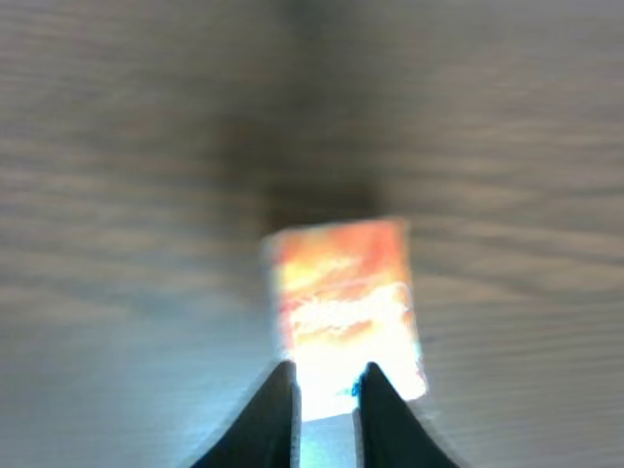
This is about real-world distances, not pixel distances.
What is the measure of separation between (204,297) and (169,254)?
24mm

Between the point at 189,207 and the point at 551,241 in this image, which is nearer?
the point at 189,207

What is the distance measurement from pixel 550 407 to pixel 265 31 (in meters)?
0.23

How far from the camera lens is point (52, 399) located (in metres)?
0.17

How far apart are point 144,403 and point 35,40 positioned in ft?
0.52

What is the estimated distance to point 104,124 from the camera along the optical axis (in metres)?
0.18

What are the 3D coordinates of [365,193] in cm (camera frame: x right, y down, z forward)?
(2.5, -1.9, 19.4)

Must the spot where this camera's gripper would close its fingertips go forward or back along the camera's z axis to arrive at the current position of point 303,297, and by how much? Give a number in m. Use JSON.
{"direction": "forward", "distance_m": 0.065}

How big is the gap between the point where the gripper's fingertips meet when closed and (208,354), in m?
0.10

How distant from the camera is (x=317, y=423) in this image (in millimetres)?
189

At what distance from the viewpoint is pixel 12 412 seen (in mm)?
173

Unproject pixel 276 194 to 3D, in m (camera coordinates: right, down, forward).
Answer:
(-0.016, -0.018, 0.189)

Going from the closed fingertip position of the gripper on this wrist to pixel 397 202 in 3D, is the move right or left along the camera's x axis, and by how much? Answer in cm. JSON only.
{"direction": "right", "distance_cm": 3.8}

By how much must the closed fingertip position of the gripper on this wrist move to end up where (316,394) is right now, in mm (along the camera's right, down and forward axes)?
(0, 27, 64)

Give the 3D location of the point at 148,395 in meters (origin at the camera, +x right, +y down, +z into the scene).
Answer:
(-0.069, 0.069, 0.180)

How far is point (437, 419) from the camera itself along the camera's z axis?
19.6 cm

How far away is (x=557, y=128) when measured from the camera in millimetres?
208

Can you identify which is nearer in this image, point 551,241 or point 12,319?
point 12,319

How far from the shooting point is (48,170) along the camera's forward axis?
177mm

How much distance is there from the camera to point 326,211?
7.55 inches

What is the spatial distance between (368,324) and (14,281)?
5.68 inches

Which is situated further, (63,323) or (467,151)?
(467,151)

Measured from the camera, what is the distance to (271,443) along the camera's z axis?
0.06 metres

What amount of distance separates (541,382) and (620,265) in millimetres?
74
